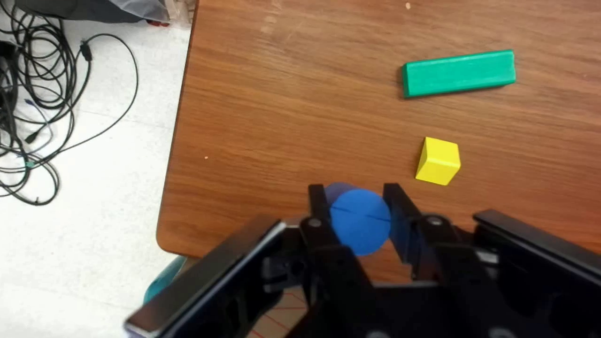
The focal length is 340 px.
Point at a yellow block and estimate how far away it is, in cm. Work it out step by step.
Position in the image: (439, 165)
Edges: (435, 182), (445, 140)
Apparent size = √((445 − 435)² + (182 − 140)²) = 43 px
Real size ≈ 4.0 cm
Distance from the camera = focal length × real size / apparent size = 340 × 4.0 / 43 = 31.6 cm
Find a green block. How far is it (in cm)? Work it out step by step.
Position in the image: (479, 71)
Edges: (403, 80), (514, 66)
Apparent size = √((514 − 403)² + (80 − 66)²) = 112 px
Real size ≈ 9.4 cm
Distance from the camera = focal length × real size / apparent size = 340 × 9.4 / 112 = 28.5 cm
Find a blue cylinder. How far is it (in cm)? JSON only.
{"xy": [359, 212], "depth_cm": 15.8}
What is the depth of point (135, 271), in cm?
113.0
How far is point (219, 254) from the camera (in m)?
0.106
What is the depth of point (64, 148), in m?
1.120
